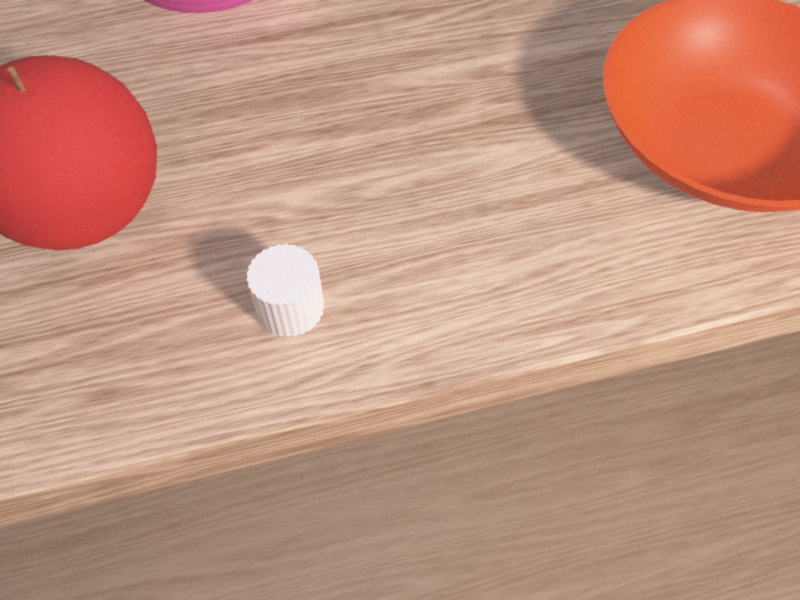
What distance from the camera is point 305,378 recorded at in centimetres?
32.6

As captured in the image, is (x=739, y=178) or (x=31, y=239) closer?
(x=31, y=239)

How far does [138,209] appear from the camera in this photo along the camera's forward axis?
34.0cm

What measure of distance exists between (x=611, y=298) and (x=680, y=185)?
2.11 inches

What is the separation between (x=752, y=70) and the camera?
39.8cm

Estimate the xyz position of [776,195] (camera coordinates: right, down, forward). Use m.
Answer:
(0.164, -0.045, 0.361)

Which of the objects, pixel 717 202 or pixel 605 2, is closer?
pixel 717 202

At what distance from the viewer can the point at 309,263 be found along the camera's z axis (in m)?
0.322

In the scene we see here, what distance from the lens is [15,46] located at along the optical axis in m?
0.419

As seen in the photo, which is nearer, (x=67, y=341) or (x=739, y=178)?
(x=67, y=341)

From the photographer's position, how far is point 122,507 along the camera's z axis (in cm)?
94.4

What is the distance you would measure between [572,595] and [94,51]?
73.4 cm

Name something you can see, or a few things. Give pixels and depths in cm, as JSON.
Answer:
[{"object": "bowl", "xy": [713, 99], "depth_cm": 39.5}]

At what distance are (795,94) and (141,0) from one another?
0.330 m

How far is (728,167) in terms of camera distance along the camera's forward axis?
1.227 ft

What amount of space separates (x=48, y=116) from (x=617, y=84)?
9.40 inches

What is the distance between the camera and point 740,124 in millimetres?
387

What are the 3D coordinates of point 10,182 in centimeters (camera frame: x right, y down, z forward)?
(-14.1, -4.3, 30.2)
